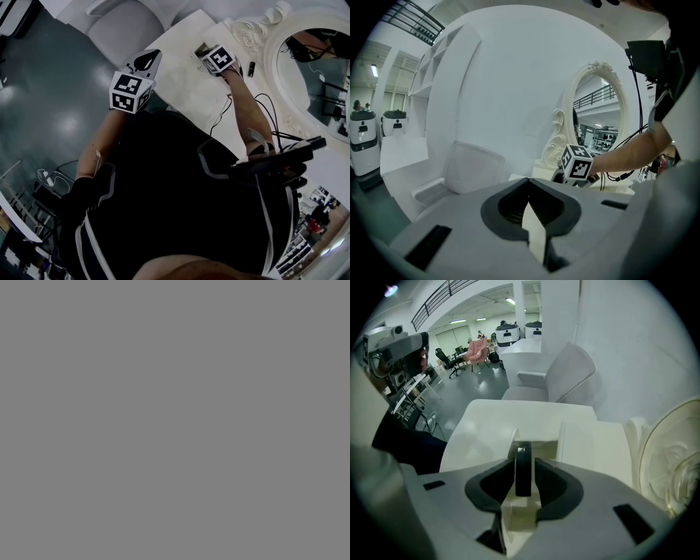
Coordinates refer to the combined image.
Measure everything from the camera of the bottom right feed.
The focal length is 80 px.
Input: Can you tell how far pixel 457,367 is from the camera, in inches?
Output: 100.6 in.
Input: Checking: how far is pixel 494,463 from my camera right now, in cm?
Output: 8.3 cm.
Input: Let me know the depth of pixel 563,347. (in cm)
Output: 48.2 cm.
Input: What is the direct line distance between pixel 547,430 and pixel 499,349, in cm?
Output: 235.1 cm.
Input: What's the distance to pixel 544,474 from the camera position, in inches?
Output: 3.2 in.
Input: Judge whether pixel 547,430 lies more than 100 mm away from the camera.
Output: Yes.
